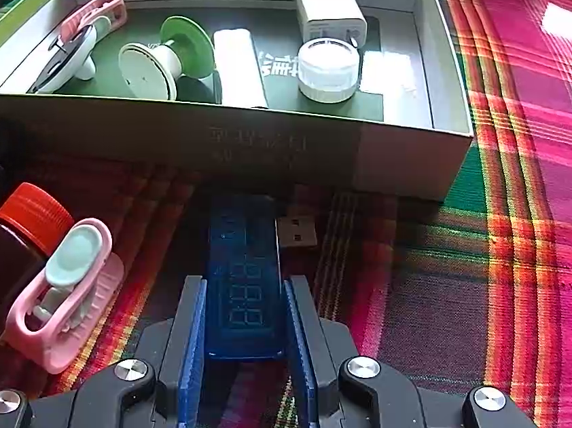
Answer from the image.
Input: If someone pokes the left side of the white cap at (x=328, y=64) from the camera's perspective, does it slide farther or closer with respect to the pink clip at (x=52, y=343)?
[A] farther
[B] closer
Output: [A] farther
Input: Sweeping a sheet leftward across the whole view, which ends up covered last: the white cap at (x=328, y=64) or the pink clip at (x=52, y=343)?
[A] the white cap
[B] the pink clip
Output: [B] the pink clip
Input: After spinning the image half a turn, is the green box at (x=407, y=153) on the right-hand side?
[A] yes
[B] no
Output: [B] no
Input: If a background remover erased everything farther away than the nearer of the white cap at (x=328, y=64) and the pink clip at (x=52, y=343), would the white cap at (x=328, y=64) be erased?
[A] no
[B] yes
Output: [B] yes
